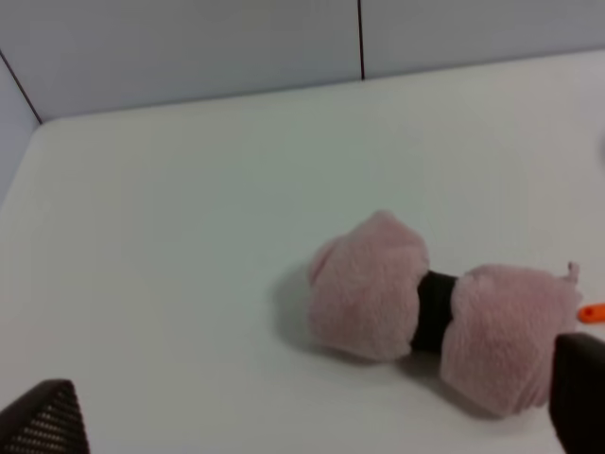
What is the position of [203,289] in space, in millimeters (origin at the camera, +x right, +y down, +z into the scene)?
(-91, 52, 500)

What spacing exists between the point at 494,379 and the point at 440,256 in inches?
6.56

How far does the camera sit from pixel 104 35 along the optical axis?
659 millimetres

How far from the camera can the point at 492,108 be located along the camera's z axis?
63.8cm

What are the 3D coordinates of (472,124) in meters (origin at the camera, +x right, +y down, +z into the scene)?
(0.177, -0.114, 0.621)

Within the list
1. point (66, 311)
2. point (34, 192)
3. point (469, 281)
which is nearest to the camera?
point (469, 281)

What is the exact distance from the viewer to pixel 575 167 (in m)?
0.552

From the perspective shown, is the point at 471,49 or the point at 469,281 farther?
the point at 471,49

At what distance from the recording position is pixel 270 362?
17.32 inches

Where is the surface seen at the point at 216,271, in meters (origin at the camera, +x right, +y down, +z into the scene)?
(-0.081, 0.037, 0.513)

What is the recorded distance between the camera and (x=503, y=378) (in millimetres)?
336

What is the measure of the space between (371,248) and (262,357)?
127mm

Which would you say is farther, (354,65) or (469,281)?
(354,65)

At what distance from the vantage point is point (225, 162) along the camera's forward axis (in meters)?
0.627

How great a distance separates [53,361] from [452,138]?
0.435 m

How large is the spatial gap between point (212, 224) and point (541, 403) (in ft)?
1.095

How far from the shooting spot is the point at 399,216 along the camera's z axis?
1.759ft

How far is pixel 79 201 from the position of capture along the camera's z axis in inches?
23.73

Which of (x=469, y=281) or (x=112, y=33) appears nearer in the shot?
(x=469, y=281)

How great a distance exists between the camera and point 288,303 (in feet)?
1.570

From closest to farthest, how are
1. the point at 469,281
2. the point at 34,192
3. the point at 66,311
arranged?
the point at 469,281, the point at 66,311, the point at 34,192

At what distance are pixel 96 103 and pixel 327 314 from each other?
484mm

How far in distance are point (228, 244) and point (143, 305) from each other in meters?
0.094
